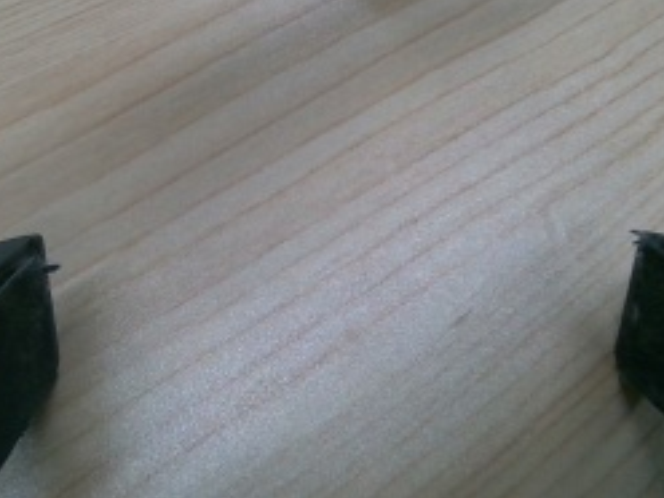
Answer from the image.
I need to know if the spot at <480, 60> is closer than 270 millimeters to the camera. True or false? true
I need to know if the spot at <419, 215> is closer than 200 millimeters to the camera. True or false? true
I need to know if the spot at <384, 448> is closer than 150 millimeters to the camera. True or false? true
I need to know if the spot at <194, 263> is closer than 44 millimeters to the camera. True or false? false
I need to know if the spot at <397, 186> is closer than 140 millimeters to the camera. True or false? true
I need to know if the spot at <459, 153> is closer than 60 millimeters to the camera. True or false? false
